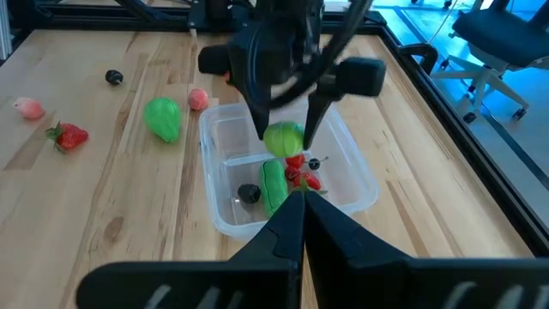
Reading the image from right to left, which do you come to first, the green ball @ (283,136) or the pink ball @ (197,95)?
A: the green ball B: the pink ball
A: the green ball

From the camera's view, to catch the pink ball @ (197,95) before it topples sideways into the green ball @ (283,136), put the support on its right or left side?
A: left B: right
B: right

